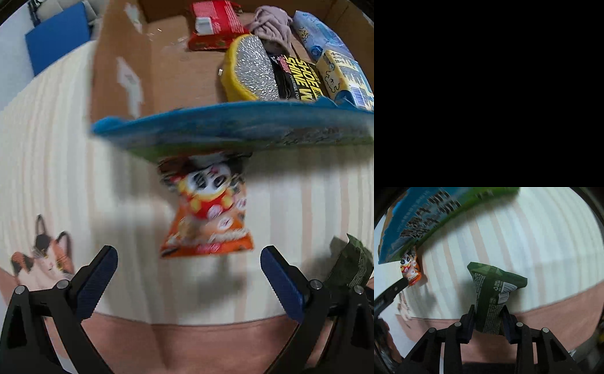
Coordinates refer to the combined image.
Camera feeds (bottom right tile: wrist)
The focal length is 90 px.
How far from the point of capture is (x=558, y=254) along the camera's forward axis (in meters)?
0.108

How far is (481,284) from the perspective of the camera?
0.305ft

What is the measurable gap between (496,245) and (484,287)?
0.240 ft

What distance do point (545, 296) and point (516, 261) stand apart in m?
0.078

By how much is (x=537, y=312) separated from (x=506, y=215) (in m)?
0.172

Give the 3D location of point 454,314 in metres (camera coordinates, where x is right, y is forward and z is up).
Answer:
(-0.075, 0.175, -0.063)

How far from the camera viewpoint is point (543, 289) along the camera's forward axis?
12.8 cm

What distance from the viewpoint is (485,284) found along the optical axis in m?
0.092

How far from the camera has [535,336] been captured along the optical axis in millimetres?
62

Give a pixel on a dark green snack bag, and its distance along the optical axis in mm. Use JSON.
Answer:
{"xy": [493, 290], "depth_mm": 92}

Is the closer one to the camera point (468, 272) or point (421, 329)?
point (468, 272)

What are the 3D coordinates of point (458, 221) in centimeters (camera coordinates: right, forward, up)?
(-5.6, 12.7, 11.6)

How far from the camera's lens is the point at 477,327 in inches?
4.28

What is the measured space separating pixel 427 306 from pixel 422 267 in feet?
0.333

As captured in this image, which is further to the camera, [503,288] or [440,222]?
[440,222]

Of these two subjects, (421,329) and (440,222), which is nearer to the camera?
(440,222)

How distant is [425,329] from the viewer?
0.756ft

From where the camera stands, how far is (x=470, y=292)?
15.4 cm
